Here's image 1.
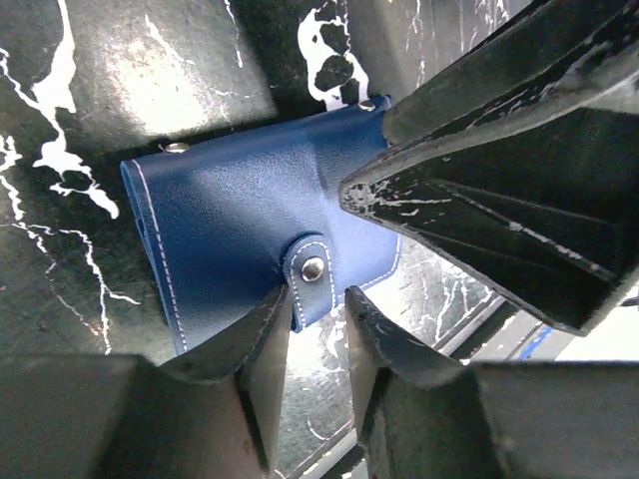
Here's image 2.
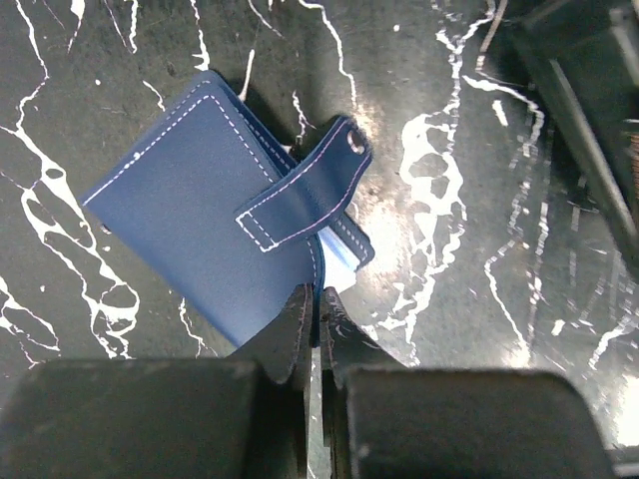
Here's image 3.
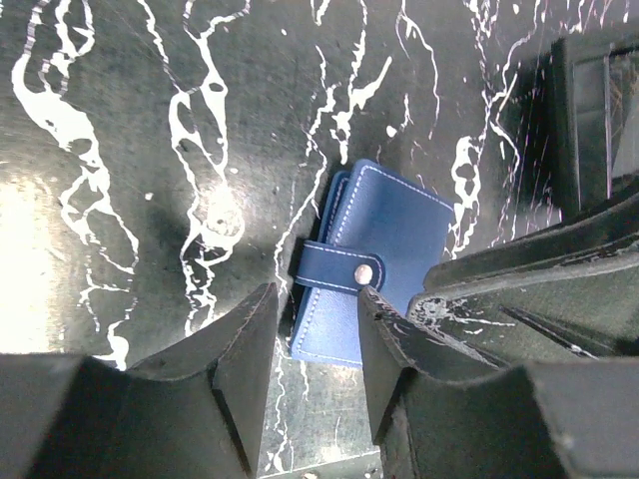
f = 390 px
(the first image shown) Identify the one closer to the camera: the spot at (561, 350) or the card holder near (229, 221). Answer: the card holder near (229, 221)
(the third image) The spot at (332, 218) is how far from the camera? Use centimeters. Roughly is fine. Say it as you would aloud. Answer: twenty centimetres
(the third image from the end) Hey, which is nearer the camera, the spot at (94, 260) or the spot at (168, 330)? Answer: the spot at (94, 260)
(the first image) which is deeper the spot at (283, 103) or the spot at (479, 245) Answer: the spot at (283, 103)
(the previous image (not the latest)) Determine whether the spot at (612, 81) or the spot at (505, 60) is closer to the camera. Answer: the spot at (612, 81)
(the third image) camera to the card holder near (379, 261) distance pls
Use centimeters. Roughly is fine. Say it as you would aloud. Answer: twenty centimetres
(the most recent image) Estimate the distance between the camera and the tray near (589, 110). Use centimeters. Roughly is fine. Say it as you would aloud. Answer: twenty-three centimetres
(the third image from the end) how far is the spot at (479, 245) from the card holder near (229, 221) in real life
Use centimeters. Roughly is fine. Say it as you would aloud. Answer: eight centimetres
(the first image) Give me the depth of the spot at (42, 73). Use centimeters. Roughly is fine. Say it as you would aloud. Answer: ten centimetres
